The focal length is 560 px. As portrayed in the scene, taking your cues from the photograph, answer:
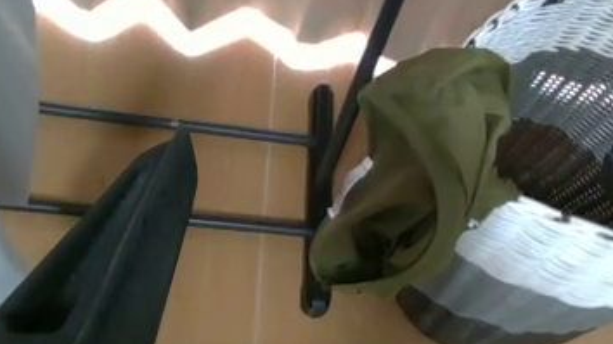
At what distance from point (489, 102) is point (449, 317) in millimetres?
333

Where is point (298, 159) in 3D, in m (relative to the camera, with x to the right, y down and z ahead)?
(-0.010, -0.018, 0.848)

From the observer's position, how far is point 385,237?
0.443 meters

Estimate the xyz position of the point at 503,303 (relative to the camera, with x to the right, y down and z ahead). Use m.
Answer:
(0.198, 0.132, 0.548)

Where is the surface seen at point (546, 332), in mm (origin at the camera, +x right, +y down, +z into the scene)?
(264, 177, 593)

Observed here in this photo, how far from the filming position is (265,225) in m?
0.784

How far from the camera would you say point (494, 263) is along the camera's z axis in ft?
1.610

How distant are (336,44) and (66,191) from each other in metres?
0.473

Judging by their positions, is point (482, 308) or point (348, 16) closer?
point (482, 308)

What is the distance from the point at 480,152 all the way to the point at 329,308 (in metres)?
0.430

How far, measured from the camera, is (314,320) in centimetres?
75.8

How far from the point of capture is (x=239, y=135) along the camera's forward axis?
83.8 cm

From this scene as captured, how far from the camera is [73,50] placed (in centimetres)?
84.8

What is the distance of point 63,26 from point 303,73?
359 millimetres

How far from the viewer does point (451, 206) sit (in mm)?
394

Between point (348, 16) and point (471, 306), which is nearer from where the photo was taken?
point (471, 306)

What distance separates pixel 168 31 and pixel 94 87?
14.5cm

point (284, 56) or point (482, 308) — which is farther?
point (284, 56)

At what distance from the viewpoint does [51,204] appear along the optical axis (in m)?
0.750

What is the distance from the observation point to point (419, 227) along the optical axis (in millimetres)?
423

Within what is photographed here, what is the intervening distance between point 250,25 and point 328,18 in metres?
0.133
